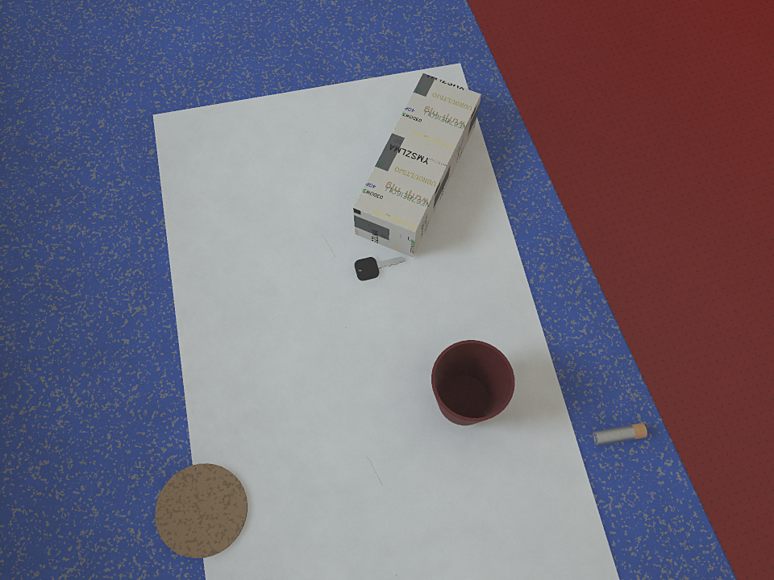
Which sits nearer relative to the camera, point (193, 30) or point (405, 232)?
point (405, 232)

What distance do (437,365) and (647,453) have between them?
0.761 feet

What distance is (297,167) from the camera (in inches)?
32.47

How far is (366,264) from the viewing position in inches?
30.61

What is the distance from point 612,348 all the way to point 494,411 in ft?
0.555

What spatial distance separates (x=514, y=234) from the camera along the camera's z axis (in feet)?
2.619

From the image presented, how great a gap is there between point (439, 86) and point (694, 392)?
97.6cm

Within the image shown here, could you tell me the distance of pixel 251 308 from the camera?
2.497ft

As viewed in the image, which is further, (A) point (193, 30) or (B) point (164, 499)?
(A) point (193, 30)

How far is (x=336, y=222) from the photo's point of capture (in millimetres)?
799

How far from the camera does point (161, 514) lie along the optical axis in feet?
2.231

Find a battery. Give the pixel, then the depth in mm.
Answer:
(619,434), 704 mm

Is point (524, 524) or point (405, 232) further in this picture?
point (405, 232)

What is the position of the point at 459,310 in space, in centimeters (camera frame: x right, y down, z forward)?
(7.5, 2.2, 76.3)

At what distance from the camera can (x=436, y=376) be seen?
0.673 meters

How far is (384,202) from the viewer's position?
29.10 inches

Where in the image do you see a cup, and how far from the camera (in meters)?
(472, 382), 0.730 meters

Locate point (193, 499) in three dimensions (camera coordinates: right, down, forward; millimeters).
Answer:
(-182, 197, 686)

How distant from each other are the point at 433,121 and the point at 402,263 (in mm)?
154
